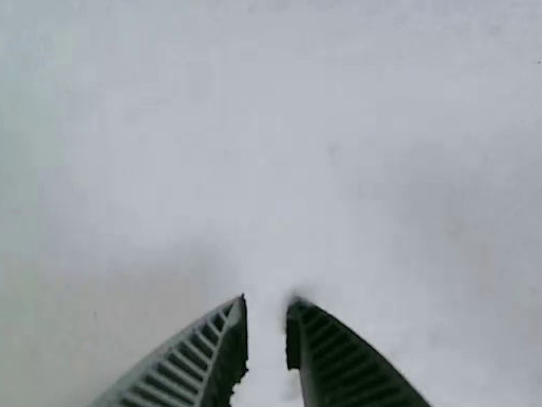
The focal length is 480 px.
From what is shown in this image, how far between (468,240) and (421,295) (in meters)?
0.028

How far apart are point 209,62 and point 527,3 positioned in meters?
0.139

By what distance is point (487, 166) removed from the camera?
0.608ft

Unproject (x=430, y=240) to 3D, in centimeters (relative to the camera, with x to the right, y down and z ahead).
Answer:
(5.8, 1.3, 17.5)

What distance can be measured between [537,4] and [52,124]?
8.11 inches

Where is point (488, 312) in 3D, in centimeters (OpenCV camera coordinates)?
(7.6, 3.8, 16.8)

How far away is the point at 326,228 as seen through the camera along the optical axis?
17.4 centimetres

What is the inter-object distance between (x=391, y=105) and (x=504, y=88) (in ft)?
0.155

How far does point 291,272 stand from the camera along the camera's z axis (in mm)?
168

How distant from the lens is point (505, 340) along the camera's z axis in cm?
16.6

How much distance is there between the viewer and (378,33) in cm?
20.1

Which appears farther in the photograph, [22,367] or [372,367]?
[22,367]

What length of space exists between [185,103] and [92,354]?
9.6cm

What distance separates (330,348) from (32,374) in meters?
0.104

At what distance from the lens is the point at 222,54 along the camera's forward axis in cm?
19.3

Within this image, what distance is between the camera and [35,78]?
0.186m

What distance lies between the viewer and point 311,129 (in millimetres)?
185

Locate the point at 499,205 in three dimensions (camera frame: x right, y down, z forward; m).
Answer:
(0.085, 0.001, 0.181)

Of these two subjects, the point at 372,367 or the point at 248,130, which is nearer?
the point at 372,367

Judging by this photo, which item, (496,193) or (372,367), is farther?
(496,193)

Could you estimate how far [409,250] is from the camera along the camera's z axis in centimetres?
17.3
